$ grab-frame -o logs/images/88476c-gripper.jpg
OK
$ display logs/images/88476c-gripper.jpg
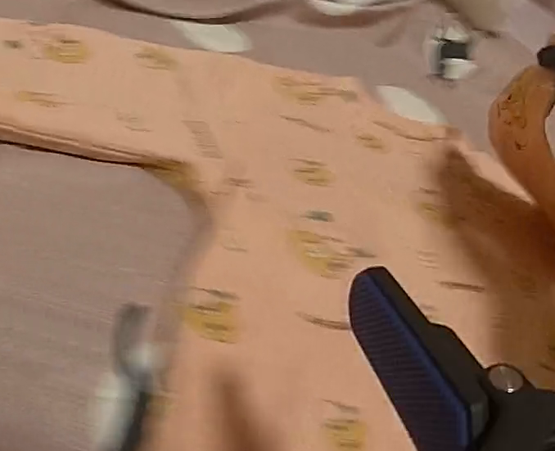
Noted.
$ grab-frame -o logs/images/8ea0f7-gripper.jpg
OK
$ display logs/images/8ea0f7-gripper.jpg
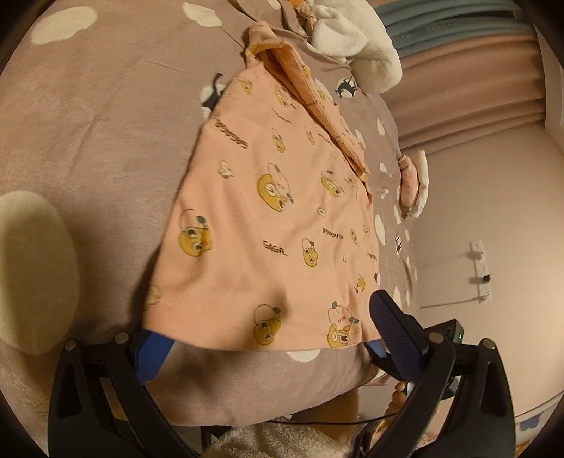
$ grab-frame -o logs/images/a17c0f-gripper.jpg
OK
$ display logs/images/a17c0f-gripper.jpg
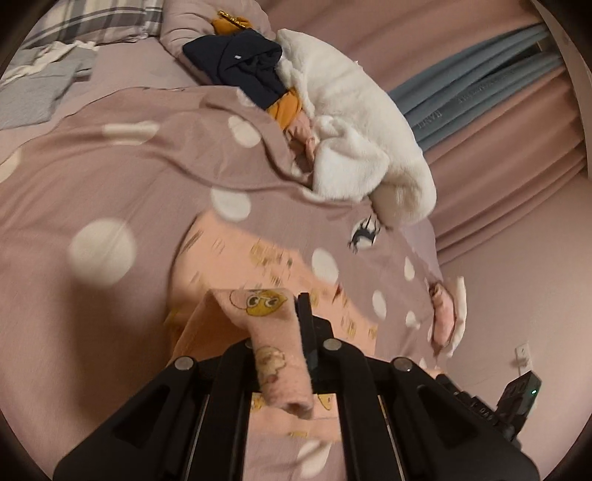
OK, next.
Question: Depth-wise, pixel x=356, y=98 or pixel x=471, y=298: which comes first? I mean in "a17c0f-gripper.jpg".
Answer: Pixel x=356, y=98

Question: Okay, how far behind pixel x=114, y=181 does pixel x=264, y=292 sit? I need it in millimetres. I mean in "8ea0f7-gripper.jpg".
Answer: 54 millimetres

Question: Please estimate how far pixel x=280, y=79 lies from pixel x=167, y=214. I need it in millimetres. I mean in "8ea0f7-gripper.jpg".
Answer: 249 millimetres

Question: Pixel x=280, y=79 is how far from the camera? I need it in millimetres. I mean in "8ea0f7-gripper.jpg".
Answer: 242 millimetres

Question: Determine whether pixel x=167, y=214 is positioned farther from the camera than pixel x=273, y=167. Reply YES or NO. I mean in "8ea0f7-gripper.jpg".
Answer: NO

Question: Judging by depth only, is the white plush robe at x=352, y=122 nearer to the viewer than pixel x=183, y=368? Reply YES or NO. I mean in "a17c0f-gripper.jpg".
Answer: NO

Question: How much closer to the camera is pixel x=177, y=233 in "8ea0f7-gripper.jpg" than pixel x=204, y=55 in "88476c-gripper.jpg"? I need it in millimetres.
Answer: 236 millimetres

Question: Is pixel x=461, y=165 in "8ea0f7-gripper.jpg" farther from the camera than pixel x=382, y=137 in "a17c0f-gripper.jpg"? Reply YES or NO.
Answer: YES

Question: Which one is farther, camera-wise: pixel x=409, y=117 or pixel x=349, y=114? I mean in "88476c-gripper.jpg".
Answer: Pixel x=409, y=117

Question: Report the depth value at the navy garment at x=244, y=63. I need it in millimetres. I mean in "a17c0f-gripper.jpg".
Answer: 350 millimetres

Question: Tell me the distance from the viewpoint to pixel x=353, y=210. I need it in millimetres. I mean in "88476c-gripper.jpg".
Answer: 282 millimetres

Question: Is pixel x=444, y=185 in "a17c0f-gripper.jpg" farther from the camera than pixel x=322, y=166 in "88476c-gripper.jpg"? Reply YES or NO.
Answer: YES

